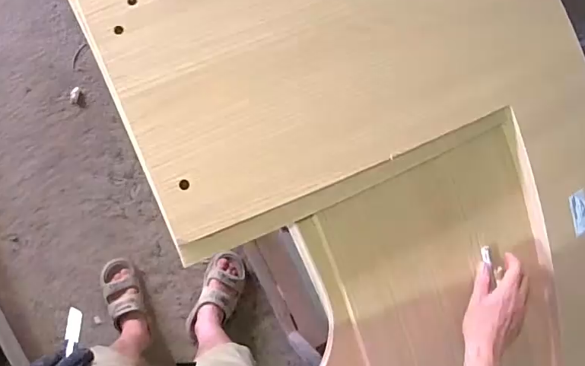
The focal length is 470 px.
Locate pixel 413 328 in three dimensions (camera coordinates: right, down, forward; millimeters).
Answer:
(172, 184, 595)

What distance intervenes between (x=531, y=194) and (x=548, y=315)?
19.3cm

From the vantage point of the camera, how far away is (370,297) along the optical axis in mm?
585

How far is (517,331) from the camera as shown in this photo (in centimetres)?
55.4

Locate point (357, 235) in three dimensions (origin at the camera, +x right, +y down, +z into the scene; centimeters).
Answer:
(8.3, 6.3, 58.2)

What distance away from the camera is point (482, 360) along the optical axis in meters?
0.509

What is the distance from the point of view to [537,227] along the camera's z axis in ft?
2.067

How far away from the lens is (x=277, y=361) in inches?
54.32

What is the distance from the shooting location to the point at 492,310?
0.544 meters

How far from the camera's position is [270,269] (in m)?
1.194

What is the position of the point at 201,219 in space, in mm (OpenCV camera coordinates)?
(-98, 40, 501)

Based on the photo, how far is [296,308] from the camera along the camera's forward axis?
3.933 feet

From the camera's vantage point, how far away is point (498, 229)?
24.89 inches
